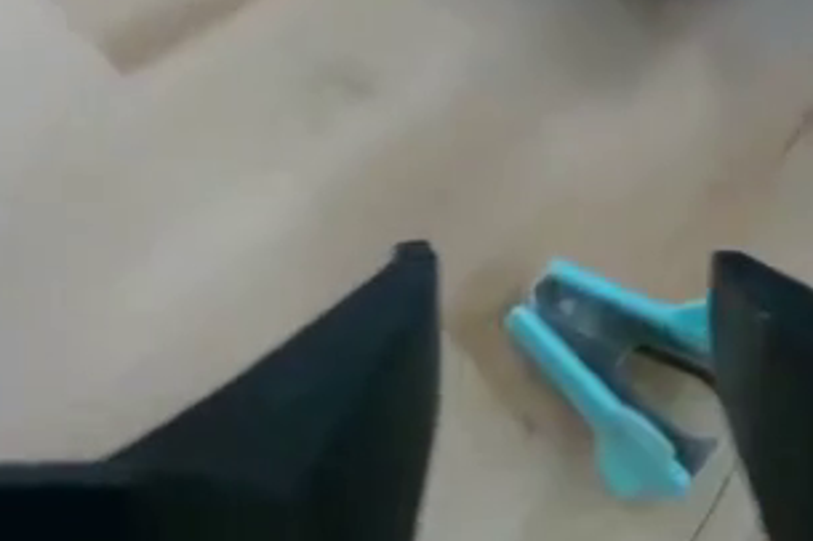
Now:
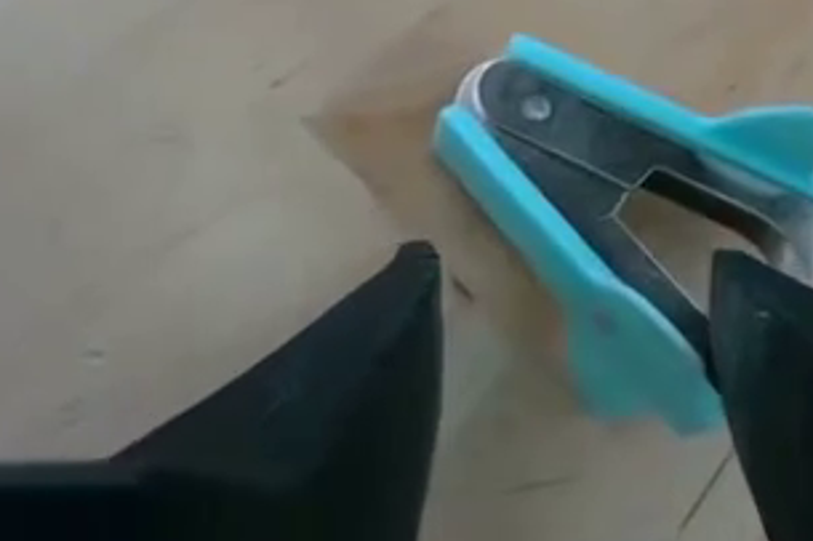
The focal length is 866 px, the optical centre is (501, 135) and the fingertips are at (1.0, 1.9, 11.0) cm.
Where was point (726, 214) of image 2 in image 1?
[687, 365]
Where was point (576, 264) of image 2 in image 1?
[600, 399]
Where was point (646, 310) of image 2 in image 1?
[643, 420]
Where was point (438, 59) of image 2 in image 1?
[506, 279]
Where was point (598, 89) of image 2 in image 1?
[603, 291]
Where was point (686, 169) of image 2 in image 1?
[660, 339]
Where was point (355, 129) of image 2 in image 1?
[461, 326]
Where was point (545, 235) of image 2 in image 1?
[580, 382]
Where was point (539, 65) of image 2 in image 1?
[568, 278]
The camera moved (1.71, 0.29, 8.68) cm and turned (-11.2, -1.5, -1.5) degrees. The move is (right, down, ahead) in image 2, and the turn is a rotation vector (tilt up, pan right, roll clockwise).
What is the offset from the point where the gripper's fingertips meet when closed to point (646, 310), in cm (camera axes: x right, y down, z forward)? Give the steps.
Match in image 1: (643, 420)
Lens distortion: small
With the camera's turn undone = (643, 420) rotated by (11.2, 1.5, 1.5) degrees = (655, 246)
Disparity in y = 246 - 310 = -64 px
Pixels from centre = 246 - 135 = 111 px
Depth = (focal length * move down - pixels from centre * move ahead) / disparity = (866 * 0.29 - 111 * 8.68) / (-64) = (251.14 - 963.48) / (-64) = -712.34 / (-64) = 11.1 cm
Right of the camera = (x - centre x) * depth / focal length = (646 - 501) * 11.1 / 866 = 1.9 cm
Down from the camera = (y - centre y) * depth / focal length = (310 - 135) * 11.1 / 866 = 2.2 cm
From the fingertips = (right, down, depth) - fingertips = (1.9, 2.2, 11.1) - (1.0, 1.9, 11.0) = (0.9, 0.3, 0.1) cm
Between the fingers? yes
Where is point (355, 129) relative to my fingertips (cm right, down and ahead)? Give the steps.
Match in image 1: (461, 326)
Lens distortion: small
With the camera's turn undone = (461, 326) rotated by (11.2, 1.5, 1.5) degrees = (482, 153)
Disparity in x = 482 - 355 = 127 px
Pixels from centre = 482 - 501 = -19 px
Depth = (focal length * move right - pixels from centre * move ahead) / disparity = (866 * 1.71 - (-19) * 8.68) / 127 = (1480.86 - (-164.92)) / 127 = 1645.78 / 127 = 13.0 cm
Right of the camera = (x - centre x) * depth / focal length = (355 - 501) * 13.0 / 866 = -2.2 cm
Down from the camera = (y - centre y) * depth / focal length = (129 - 135) * 13.0 / 866 = -0.1 cm
From the fingertips = (right, down, depth) - fingertips = (-2.2, -0.1, 13.0) - (1.0, 1.9, 11.0) = (-3.2, -2.0, 2.0) cm
Between the fingers? no
